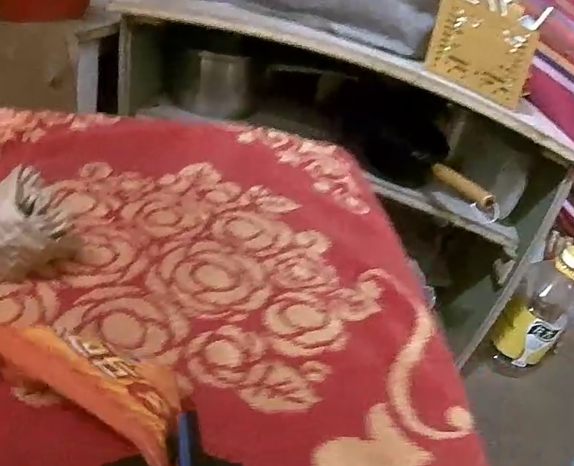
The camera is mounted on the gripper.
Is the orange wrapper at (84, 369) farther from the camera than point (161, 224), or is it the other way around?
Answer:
Point (161, 224)
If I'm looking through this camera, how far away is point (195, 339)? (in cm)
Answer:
About 20.0 cm
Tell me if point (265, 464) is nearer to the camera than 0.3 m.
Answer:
Yes
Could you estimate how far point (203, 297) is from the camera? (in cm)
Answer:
About 22.3 cm
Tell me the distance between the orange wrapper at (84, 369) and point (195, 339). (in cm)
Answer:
About 8.1 cm
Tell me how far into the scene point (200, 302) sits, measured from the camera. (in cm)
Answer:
About 22.0 cm
